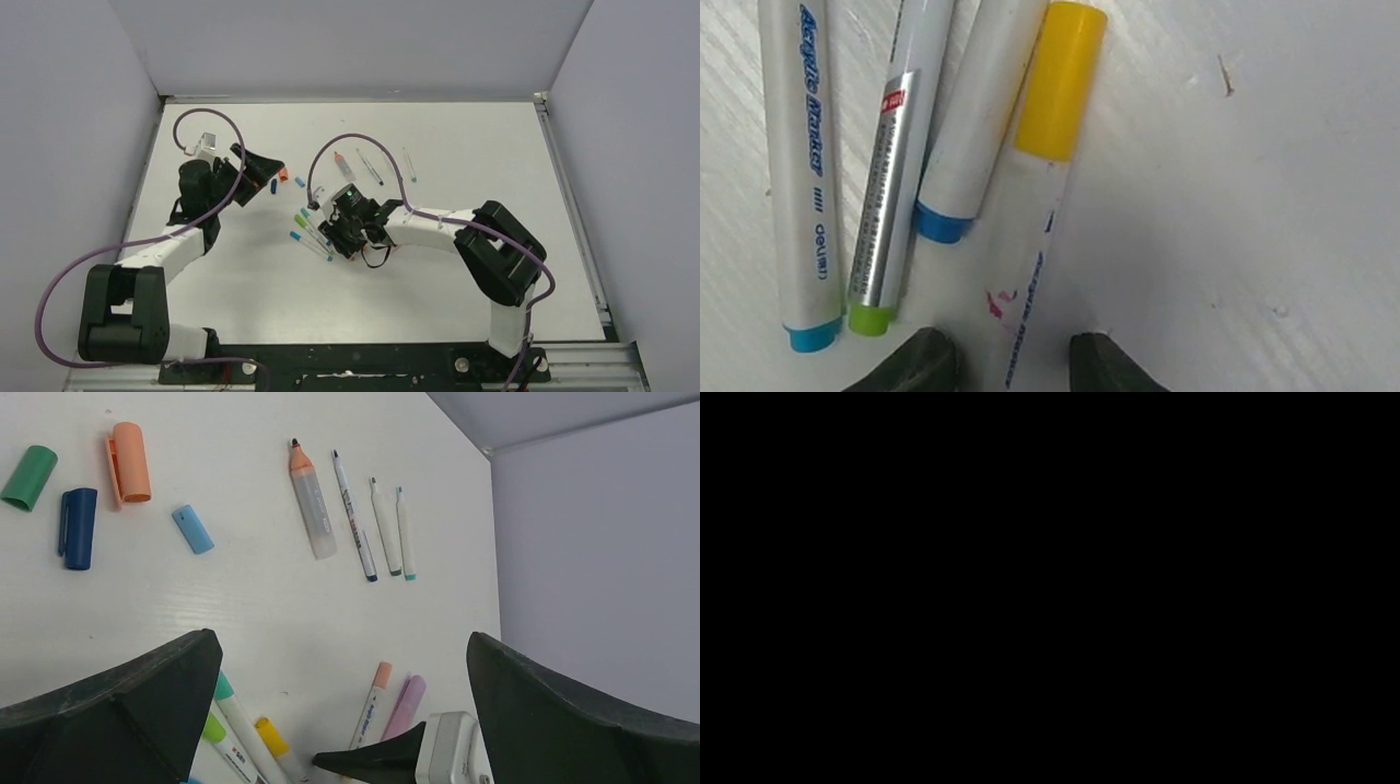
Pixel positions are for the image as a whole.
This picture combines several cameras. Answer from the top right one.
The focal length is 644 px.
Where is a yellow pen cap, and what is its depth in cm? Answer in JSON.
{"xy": [1056, 83], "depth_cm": 12.8}
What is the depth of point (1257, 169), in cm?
13.9
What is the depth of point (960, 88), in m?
0.13
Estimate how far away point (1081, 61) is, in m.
0.13
